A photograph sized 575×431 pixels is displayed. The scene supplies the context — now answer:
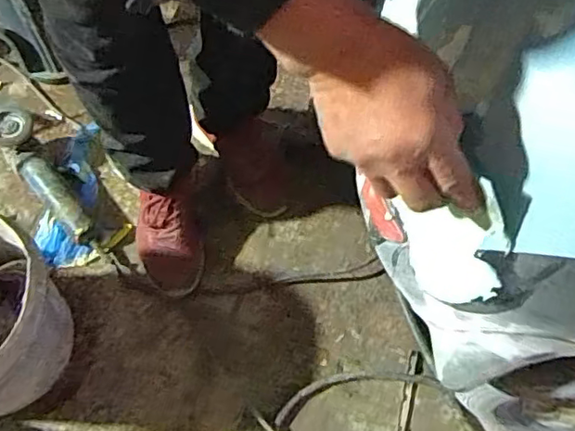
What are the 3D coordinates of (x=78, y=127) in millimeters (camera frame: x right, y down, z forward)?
(-418, -176, 1124)

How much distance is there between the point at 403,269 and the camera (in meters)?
0.604

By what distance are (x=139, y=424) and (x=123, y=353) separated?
0.114 meters

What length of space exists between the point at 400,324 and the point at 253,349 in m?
0.245

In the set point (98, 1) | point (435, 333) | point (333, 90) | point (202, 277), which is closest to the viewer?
point (333, 90)

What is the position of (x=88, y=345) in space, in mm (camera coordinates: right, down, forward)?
(-328, 212, 945)

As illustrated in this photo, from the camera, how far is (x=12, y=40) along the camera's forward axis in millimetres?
1097

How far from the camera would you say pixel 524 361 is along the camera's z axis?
512 millimetres

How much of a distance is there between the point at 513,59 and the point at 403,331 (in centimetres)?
62.7

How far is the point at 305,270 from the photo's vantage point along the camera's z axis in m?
1.014

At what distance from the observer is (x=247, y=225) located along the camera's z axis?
3.430ft

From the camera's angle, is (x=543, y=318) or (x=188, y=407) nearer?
(x=543, y=318)

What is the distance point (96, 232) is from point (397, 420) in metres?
0.588

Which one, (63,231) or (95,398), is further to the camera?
(63,231)

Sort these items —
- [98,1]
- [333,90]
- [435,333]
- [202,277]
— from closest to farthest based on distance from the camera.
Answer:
1. [333,90]
2. [98,1]
3. [435,333]
4. [202,277]

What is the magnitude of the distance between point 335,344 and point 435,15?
2.008 feet

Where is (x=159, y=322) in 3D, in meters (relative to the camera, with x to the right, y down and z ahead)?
(-0.215, 0.176, 0.961)

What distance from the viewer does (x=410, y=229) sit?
1.861 ft

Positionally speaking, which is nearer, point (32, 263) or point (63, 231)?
point (32, 263)

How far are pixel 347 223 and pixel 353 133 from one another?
2.158 feet

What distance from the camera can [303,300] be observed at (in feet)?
3.251

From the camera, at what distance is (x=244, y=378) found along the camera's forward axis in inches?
36.64

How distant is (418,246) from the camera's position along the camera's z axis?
56.2cm
